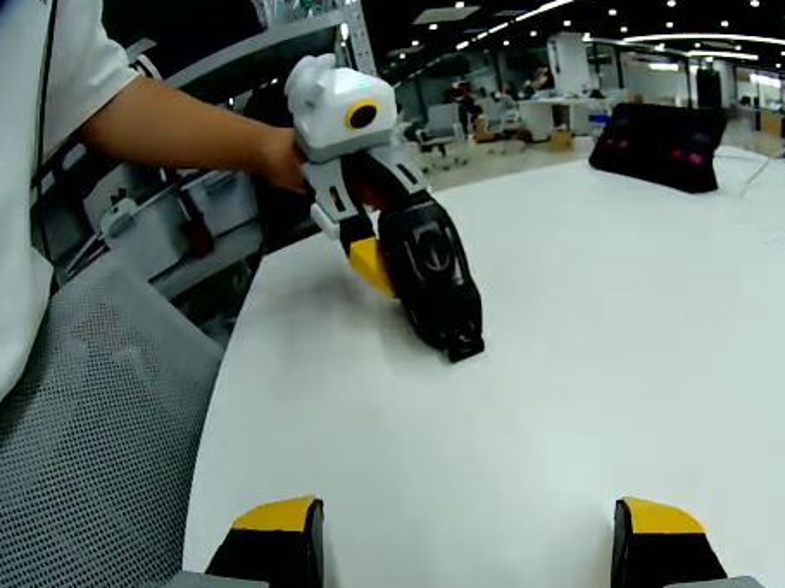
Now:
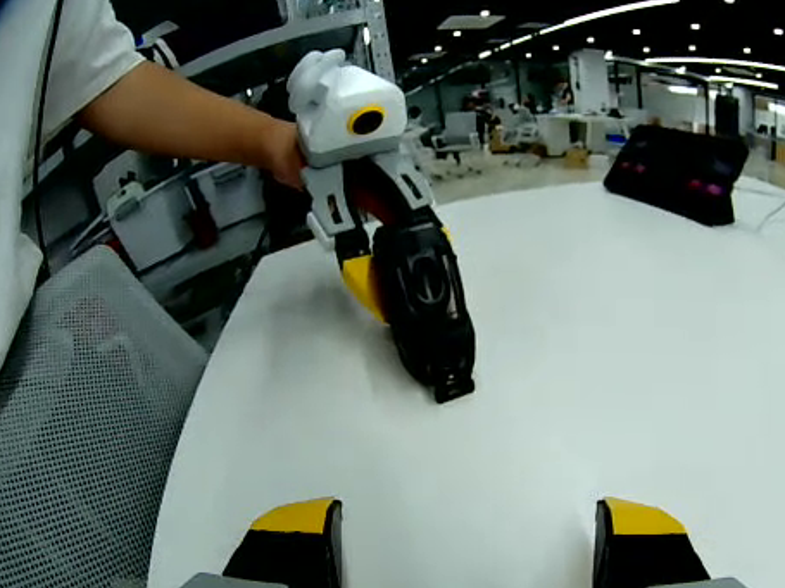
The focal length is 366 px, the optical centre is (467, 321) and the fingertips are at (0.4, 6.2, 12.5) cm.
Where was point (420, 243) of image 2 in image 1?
[423, 219]
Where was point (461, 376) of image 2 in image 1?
[472, 336]
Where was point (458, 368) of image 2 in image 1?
[468, 329]
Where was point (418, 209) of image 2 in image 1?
[415, 193]
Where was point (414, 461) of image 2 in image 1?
[434, 417]
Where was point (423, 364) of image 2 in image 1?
[435, 331]
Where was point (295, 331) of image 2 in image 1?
[306, 320]
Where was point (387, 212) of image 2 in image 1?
[383, 202]
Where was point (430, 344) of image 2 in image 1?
[440, 309]
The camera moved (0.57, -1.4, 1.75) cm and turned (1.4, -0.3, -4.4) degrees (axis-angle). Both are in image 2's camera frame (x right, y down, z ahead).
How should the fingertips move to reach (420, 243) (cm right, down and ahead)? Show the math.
Match in image 1: (423, 219)
Lens distortion: too large to triangulate
Depth by eye ≈ 20.8 cm
Right of the camera = (x − centre x) × depth / focal length = (420 − 467) × 20.8 / 366 = -2.7 cm
Down from the camera = (y − centre y) × depth / focal length = (243 − 321) × 20.8 / 366 = -4.4 cm
From the fingertips = (right, down, depth) − fingertips = (-2.7, -4.4, 20.8) − (0.4, 6.2, 12.5) = (-3.1, -10.6, 8.3) cm
If I closed now, would that point be between the fingertips? no
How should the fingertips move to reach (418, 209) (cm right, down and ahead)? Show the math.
Match in image 1: (415, 193)
Lens distortion: small
With the camera's turn undone = (415, 193) rotated by (-1.4, 0.3, 4.4) degrees = (427, 200)
Parallax in x = 427 − 418 = 9 px, too small to triangulate
Depth by eye ≈ 26.5 cm
Right of the camera ≈ -3.7 cm
Down from the camera ≈ -8.5 cm
From the fingertips = (right, down, depth) − fingertips = (-3.7, -8.5, 26.5) − (0.4, 6.2, 12.5) = (-4.1, -14.7, 14.0) cm
If I closed now, would that point be between the fingertips? no
